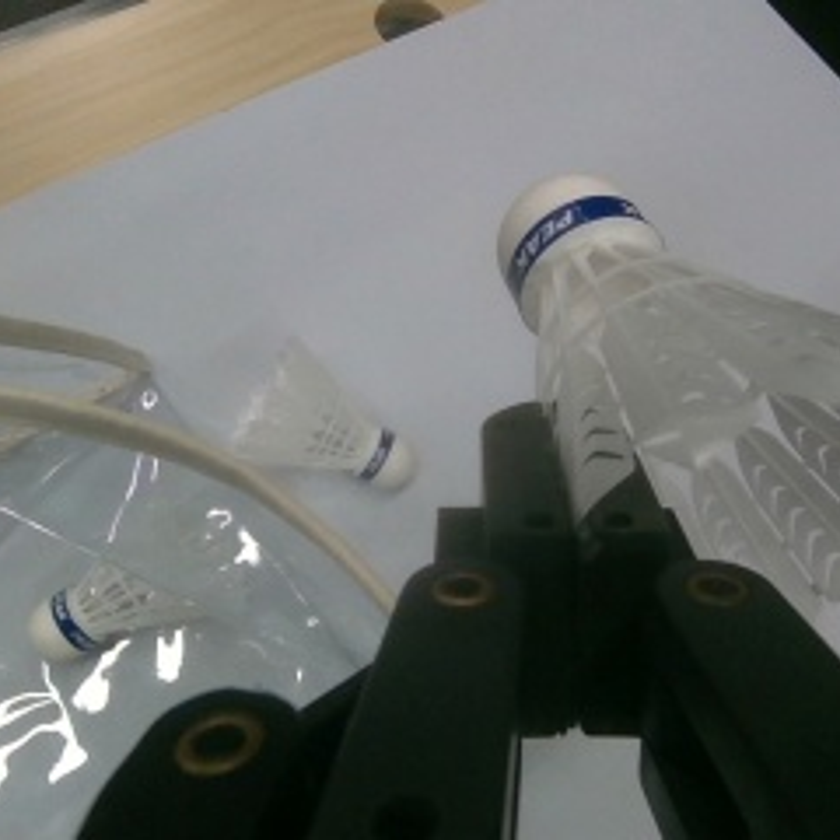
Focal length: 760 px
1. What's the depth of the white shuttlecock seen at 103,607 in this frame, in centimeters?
Roughly 28.9 cm.
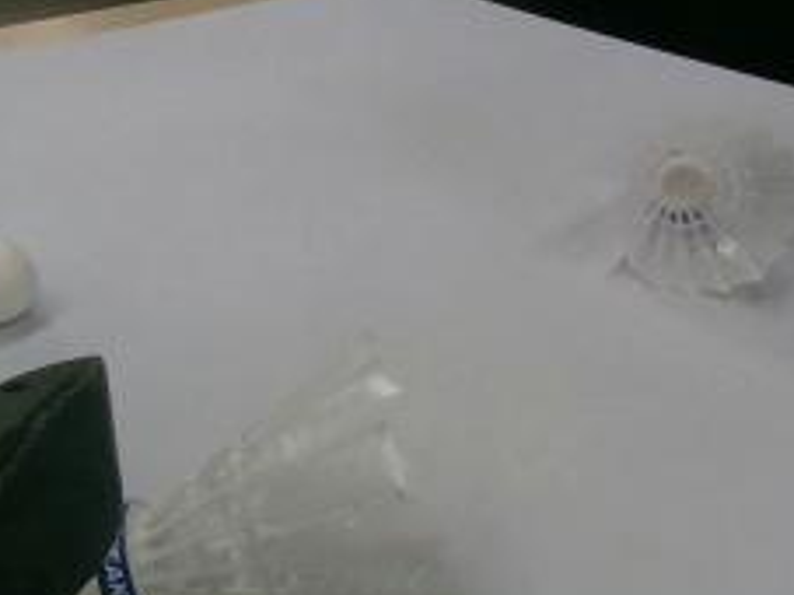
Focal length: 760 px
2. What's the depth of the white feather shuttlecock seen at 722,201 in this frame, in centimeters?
Roughly 28.6 cm.
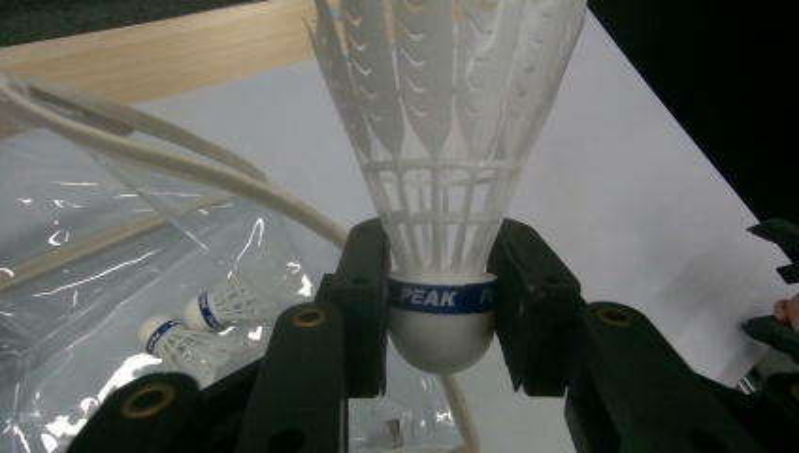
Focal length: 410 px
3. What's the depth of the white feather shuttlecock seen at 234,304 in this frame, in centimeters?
Roughly 28.5 cm.
